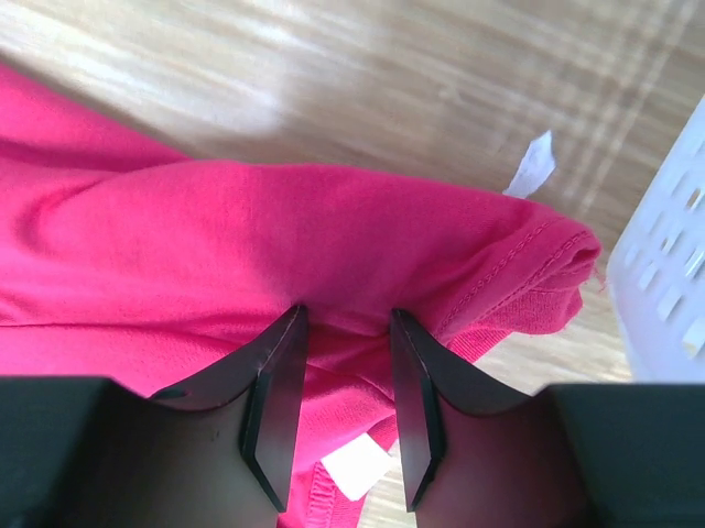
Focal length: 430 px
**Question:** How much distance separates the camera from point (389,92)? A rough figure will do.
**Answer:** 12 centimeters

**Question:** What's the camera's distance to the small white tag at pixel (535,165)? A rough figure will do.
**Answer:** 13 centimeters

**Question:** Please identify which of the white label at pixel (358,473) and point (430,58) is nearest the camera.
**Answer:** point (430,58)

